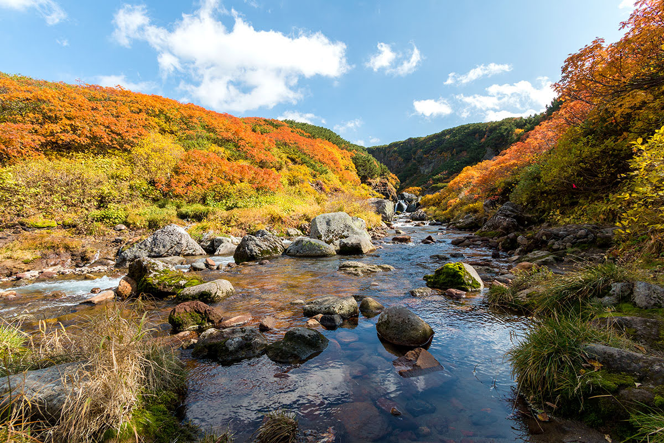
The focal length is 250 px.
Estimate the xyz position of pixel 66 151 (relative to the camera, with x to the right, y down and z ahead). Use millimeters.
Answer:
(-18188, -4788, 17344)

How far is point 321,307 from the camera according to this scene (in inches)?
240

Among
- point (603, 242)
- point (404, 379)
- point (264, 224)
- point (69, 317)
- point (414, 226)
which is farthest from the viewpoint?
point (414, 226)

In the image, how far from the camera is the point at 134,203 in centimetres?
1628

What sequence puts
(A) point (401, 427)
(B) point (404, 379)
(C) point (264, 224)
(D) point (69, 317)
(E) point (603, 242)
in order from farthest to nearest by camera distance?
(C) point (264, 224)
(E) point (603, 242)
(D) point (69, 317)
(B) point (404, 379)
(A) point (401, 427)

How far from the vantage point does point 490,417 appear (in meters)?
3.02

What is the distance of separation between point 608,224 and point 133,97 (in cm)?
3621

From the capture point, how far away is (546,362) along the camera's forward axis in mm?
3139

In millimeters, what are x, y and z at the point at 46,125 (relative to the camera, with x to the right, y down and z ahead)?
(-18758, -6265, 16641)

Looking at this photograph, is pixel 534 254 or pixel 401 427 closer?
pixel 401 427

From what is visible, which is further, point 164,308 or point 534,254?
point 534,254

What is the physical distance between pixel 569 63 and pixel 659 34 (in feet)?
6.10

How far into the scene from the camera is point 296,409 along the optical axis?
10.5 feet

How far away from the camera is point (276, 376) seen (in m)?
3.88

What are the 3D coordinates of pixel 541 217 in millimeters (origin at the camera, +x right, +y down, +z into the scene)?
(11733, -232, 14203)

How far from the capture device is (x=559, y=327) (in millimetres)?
3307

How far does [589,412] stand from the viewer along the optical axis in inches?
106

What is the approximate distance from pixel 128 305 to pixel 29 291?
4247 mm

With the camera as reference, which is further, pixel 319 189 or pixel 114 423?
pixel 319 189

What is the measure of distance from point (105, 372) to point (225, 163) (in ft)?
67.0

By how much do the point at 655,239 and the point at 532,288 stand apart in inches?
88.0

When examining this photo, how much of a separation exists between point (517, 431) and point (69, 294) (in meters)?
10.8

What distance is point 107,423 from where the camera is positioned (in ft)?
7.40
